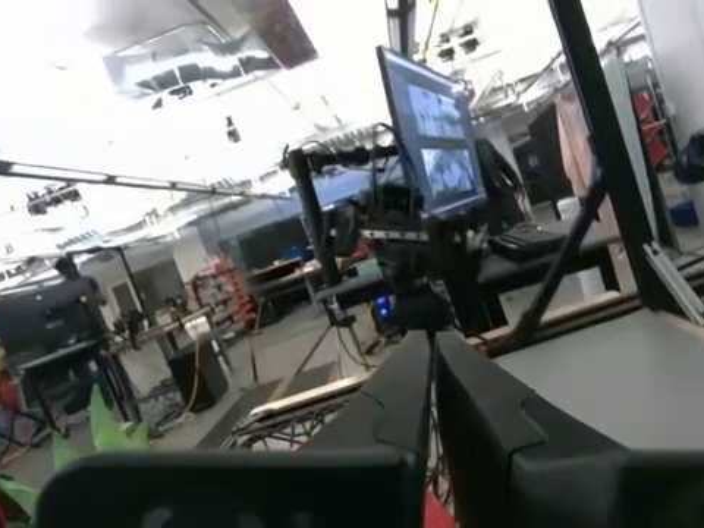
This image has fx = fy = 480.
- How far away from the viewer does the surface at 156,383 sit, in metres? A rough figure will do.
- 3.83 metres
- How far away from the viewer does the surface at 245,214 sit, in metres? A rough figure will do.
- 4.60 metres
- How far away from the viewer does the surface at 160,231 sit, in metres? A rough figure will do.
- 4.52 metres
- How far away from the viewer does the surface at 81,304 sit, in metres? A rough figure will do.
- 3.73 metres
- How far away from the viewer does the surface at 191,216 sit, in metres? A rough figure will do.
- 4.53 metres
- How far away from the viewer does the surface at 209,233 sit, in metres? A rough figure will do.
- 4.54 metres
